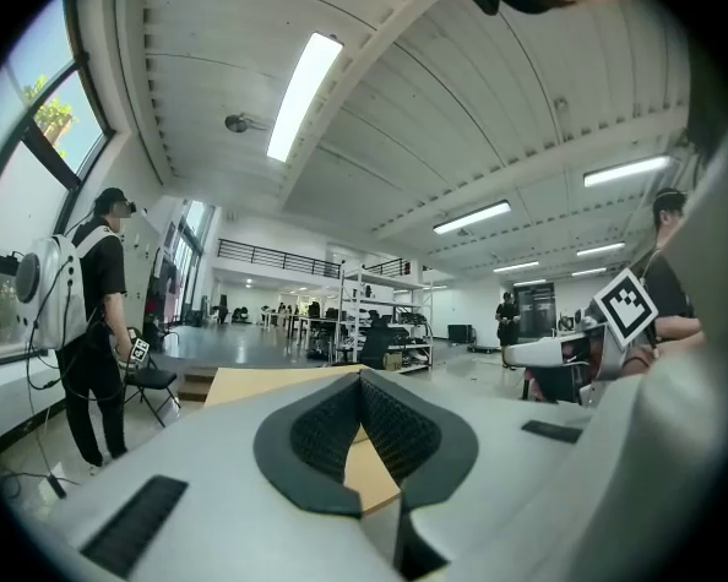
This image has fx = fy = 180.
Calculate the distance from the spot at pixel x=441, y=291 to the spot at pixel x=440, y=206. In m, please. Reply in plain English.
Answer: The segment joining the spot at pixel x=441, y=291 and the spot at pixel x=440, y=206 has a length of 3.97 meters.
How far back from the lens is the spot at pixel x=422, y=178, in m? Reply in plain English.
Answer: Relative to the camera, the spot at pixel x=422, y=178 sits at a depth of 2.07 meters.
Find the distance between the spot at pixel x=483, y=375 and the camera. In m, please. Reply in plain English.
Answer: The depth at the spot at pixel x=483, y=375 is 3.23 meters.
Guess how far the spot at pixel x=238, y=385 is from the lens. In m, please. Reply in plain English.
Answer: The spot at pixel x=238, y=385 sits 0.71 meters from the camera.
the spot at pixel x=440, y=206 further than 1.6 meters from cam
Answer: Yes
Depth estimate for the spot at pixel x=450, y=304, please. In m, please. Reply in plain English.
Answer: The camera is separated from the spot at pixel x=450, y=304 by 5.82 meters.
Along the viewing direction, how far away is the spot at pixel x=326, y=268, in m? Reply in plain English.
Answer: The photo places the spot at pixel x=326, y=268 at a depth of 5.21 meters.
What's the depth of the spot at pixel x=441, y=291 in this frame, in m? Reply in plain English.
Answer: The spot at pixel x=441, y=291 appears at a camera distance of 5.92 meters.
